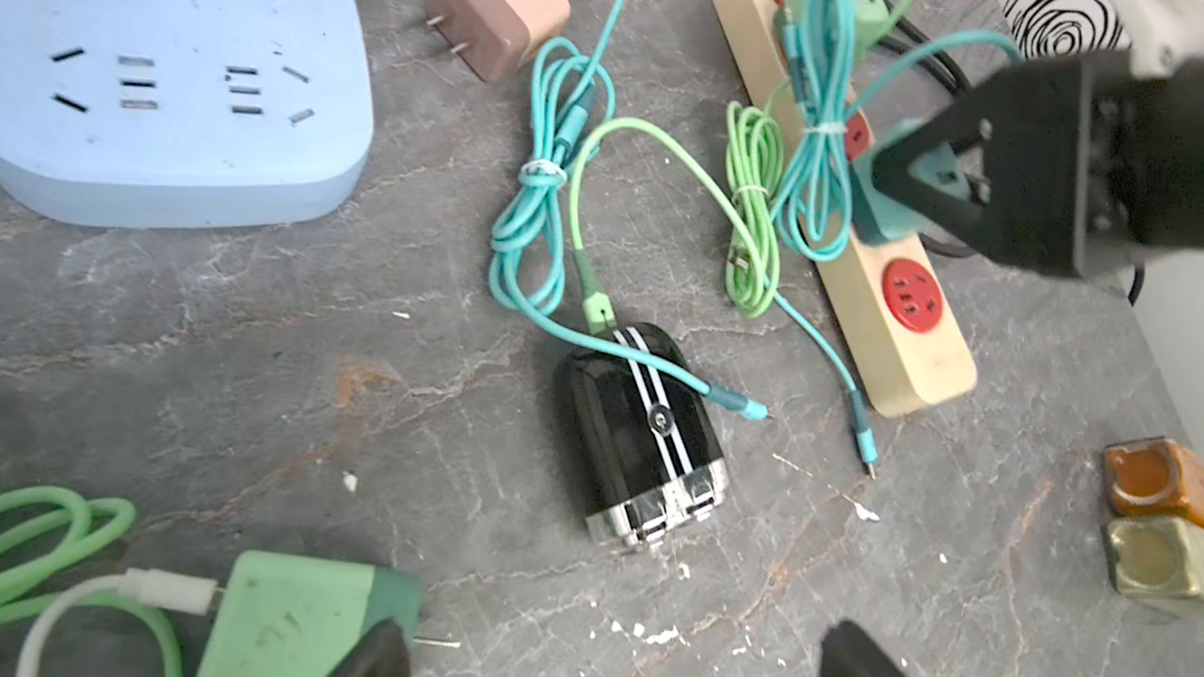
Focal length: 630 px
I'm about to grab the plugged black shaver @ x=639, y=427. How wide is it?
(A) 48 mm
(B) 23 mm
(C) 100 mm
A
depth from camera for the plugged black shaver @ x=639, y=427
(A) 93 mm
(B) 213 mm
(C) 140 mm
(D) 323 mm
B
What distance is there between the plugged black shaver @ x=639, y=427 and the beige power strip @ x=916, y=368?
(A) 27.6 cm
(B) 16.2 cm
B
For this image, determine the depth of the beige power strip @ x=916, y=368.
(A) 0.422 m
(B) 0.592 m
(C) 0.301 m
C
